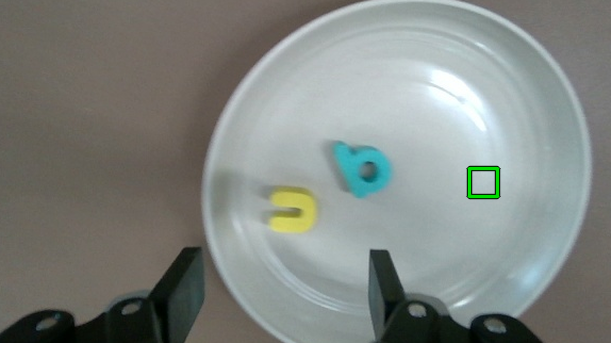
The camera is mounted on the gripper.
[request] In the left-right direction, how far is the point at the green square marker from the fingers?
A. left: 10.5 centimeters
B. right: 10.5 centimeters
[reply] B
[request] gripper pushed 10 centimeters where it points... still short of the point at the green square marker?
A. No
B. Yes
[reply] A
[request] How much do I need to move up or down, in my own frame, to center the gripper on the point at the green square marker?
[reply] up: 1.6 centimeters
